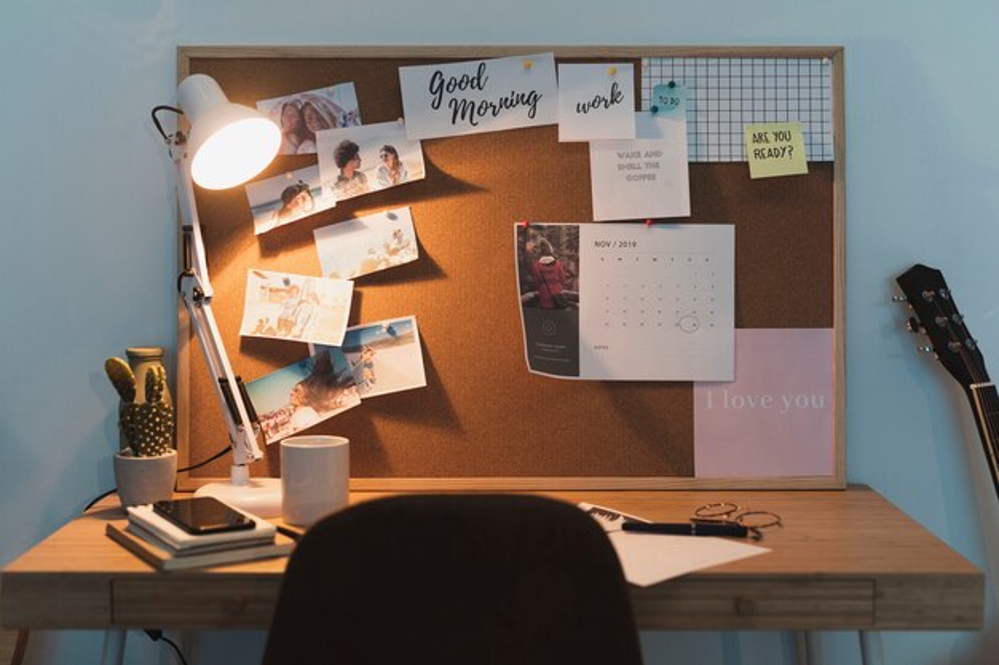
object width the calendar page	0.3 metres.
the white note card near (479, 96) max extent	0.2 metres.
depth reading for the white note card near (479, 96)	2.1 metres.
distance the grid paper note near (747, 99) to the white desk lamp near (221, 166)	0.7 metres.
